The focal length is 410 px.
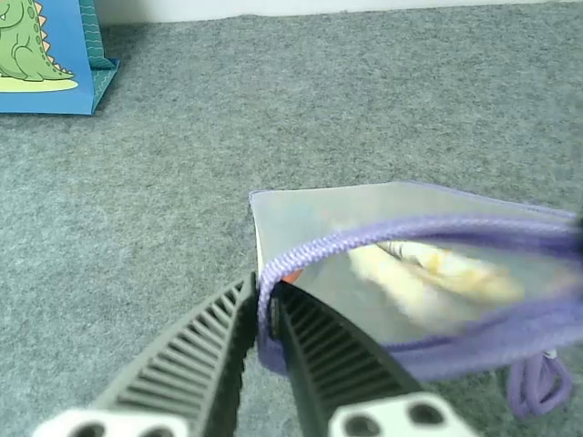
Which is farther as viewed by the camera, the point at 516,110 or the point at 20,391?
the point at 516,110

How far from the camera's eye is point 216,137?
0.369m

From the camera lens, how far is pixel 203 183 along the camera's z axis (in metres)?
0.343

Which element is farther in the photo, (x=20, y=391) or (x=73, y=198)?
(x=73, y=198)

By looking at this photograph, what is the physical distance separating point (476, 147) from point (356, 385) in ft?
0.989

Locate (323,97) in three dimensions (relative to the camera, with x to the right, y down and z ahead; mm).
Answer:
(32, -113, 384)

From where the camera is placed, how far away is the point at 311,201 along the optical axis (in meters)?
0.313

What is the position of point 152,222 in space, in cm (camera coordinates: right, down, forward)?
(-10.9, 0.3, 32.7)

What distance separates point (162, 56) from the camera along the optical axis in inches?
17.17

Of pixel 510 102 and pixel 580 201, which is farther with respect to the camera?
pixel 510 102

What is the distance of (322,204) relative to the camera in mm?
306

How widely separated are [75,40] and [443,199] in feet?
1.125

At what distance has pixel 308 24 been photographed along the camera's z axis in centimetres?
44.3

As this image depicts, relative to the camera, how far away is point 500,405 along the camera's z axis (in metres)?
0.239

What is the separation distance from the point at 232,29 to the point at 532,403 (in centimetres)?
42.9

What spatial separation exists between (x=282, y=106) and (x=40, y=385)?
0.287 metres

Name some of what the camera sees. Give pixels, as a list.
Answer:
- purple cord [533,401]

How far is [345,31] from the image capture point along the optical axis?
1.415 feet
